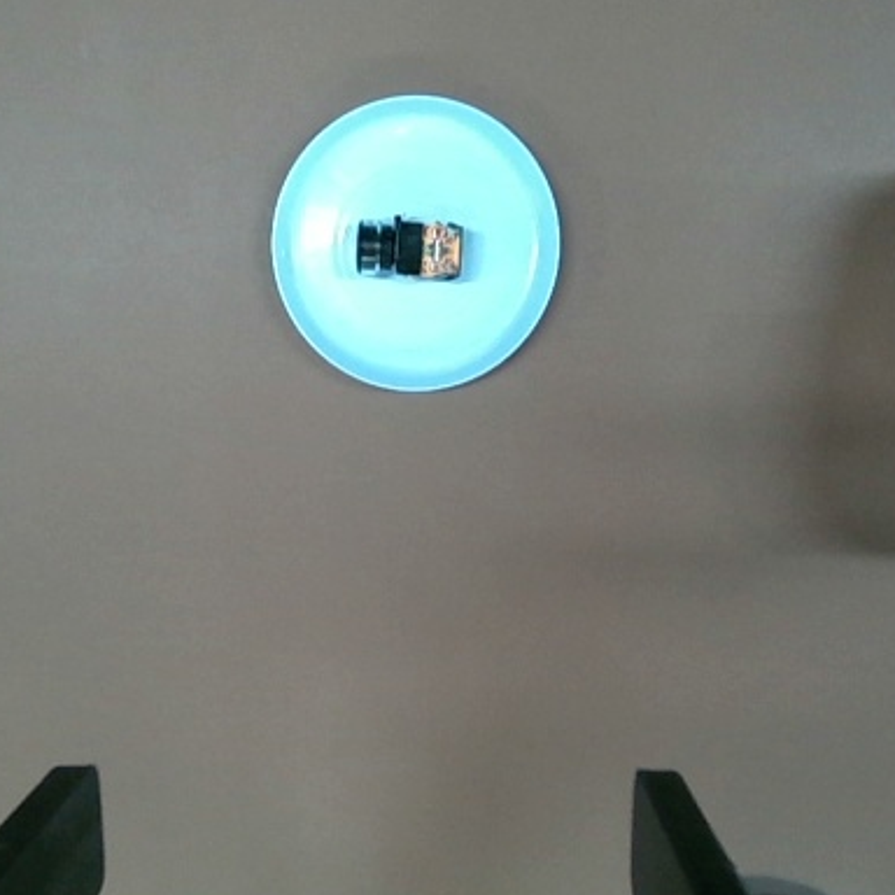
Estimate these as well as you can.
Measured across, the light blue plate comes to 18.6 centimeters.
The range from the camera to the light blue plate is 58.0 centimeters.
